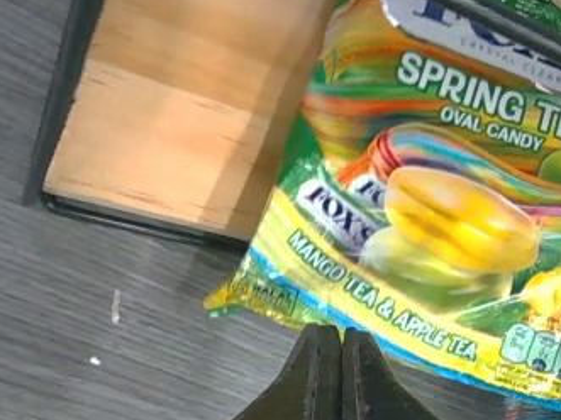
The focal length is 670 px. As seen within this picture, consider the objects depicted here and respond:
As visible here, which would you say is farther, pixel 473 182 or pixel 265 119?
pixel 265 119

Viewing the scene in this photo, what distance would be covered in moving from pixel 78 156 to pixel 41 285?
0.040 m

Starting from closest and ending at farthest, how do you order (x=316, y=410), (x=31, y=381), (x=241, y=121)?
1. (x=316, y=410)
2. (x=31, y=381)
3. (x=241, y=121)

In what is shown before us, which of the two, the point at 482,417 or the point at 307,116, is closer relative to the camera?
the point at 307,116

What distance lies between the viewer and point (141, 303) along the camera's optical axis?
21.6 cm

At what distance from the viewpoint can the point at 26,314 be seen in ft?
0.665

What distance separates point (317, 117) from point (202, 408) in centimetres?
10.1

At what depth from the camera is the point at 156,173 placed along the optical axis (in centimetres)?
21.0

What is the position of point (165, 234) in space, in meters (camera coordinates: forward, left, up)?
(0.224, 0.037, -0.008)

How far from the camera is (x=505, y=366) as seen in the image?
0.188 meters

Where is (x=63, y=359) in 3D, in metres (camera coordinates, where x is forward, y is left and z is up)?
(0.204, 0.065, -0.045)

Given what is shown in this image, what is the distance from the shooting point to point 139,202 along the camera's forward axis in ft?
0.677

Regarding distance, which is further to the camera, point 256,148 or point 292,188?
point 256,148

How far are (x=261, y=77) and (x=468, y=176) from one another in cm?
7.8

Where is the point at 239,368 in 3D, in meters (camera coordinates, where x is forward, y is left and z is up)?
(0.223, 0.013, -0.053)

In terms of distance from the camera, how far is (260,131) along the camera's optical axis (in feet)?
0.745

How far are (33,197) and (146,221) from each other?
34mm

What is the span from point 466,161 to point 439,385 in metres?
0.095

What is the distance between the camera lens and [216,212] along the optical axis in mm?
215

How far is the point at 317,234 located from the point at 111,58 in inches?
3.27

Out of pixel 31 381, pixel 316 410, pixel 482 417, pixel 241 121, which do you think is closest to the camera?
pixel 316 410

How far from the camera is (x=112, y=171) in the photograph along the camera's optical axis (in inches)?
8.08

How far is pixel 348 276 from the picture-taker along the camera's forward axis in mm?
193
